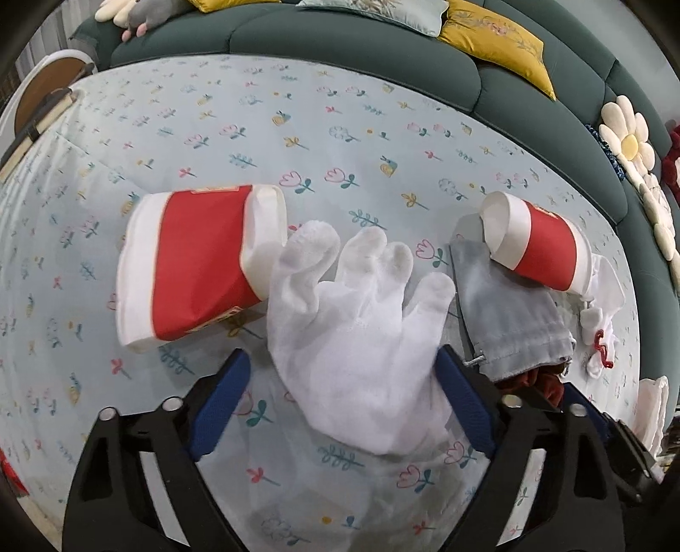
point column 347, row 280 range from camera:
11.7 centimetres
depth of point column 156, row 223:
10.5 centimetres
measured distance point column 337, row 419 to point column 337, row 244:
6.8 centimetres
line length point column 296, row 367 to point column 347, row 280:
4.4 centimetres
